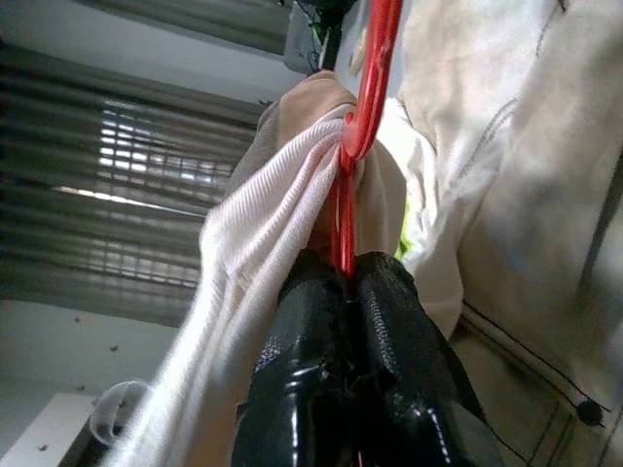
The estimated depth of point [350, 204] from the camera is 9.7 cm.
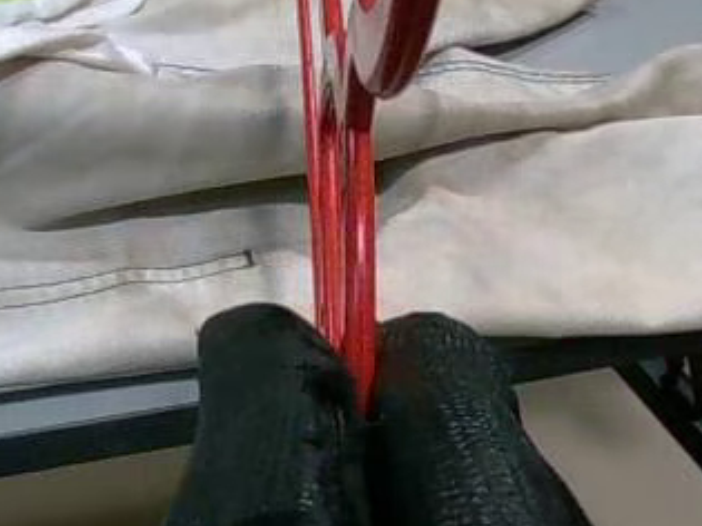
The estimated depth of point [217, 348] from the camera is 8.3 cm.
